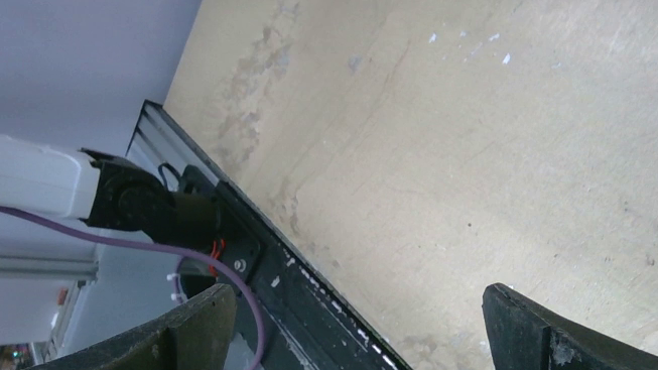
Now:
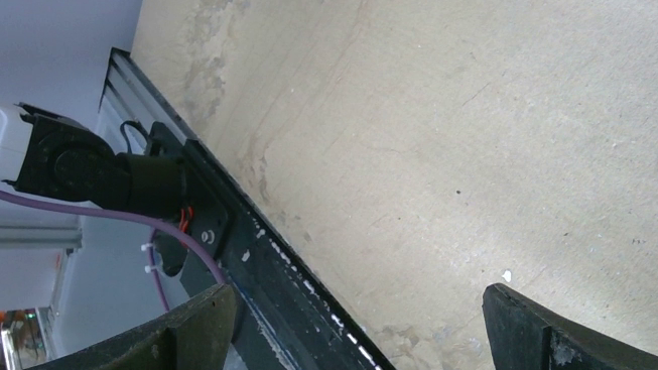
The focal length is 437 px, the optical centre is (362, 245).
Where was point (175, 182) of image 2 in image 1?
[211, 217]
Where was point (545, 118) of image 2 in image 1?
[537, 169]
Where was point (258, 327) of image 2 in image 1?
[287, 344]
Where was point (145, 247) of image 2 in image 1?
[171, 277]
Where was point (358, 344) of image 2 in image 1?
[382, 353]
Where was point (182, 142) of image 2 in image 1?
[214, 183]
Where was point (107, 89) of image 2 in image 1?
[136, 135]
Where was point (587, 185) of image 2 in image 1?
[570, 218]
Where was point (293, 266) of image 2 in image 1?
[322, 289]
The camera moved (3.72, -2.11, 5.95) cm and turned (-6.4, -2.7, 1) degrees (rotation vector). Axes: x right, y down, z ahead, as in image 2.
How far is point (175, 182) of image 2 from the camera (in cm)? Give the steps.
In image 1: (211, 217)
Lens distortion: small
Without the rotation = (211, 217) rotated by (6.4, 2.7, -1) degrees = (231, 171)
Shift in x = 231 − 175 = 56 px
Pixels from centre = 231 − 362 = -131 px
Depth = (focal length × move right − pixels from centre × move ahead) / shift = (437 × 3.72 − (-131) × 5.95) / 56 = (1625.64 − (-779.45)) / 56 = 2405.09 / 56 = 42.9 cm
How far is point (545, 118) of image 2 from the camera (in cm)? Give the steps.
In image 1: (537, 169)
Lens distortion: small
Without the rotation = (537, 169) rotated by (6.4, 2.7, -1) degrees = (565, 112)
Shift in x = 565 − 545 = 20 px
Pixels from centre = 565 − 362 = 203 px
Depth = (focal length × move right − pixels from centre × move ahead) / shift = (437 × 3.72 − 203 × 5.95) / 20 = (1625.64 − 1207.85) / 20 = 417.79 / 20 = 20.9 cm
